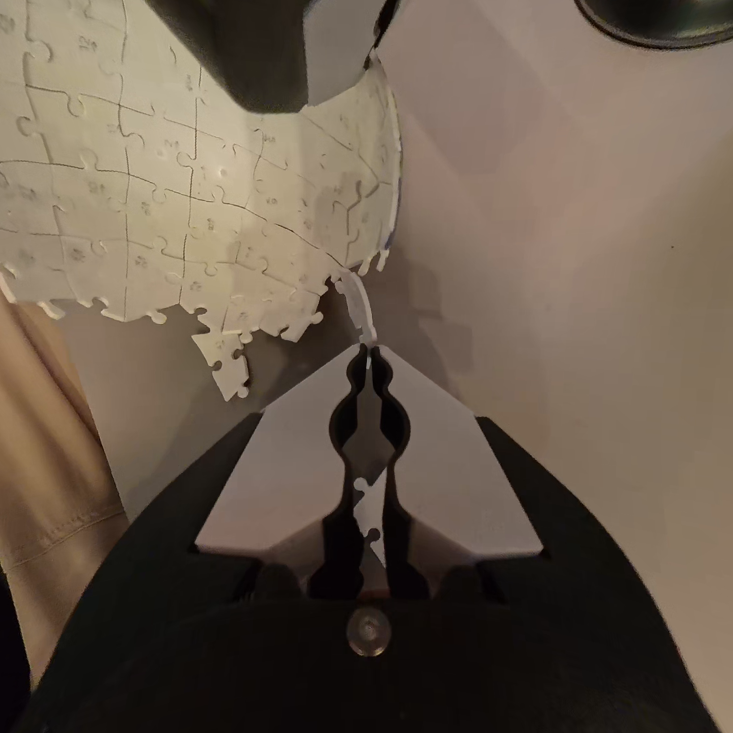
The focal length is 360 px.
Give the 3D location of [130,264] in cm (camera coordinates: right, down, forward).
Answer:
(-10.2, -4.3, 15.8)

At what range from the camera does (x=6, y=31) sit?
0.110 m

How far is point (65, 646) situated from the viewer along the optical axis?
4.9 cm

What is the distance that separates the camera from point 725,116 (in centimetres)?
13.9

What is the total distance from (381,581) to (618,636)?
0.115 metres

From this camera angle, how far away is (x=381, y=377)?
122mm

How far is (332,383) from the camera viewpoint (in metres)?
0.107

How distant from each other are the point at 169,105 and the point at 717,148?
21.3 centimetres

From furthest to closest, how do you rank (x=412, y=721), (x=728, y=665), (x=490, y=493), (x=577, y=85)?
(x=577, y=85) > (x=728, y=665) > (x=490, y=493) > (x=412, y=721)

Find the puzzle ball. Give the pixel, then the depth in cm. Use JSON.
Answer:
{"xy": [161, 176], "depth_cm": 16.3}

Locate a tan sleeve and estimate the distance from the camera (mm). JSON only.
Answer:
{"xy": [7, 441], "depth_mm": 224}

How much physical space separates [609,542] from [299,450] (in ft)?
0.210

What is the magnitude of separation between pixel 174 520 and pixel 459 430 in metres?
0.065

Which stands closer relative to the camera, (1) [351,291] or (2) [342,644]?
(2) [342,644]

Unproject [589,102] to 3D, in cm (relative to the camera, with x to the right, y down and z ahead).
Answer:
(9.1, -10.7, 15.4)

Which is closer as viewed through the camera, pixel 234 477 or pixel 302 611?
pixel 302 611

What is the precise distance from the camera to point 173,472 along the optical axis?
0.184m

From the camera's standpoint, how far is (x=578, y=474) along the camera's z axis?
135mm

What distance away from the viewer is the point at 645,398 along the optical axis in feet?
0.436
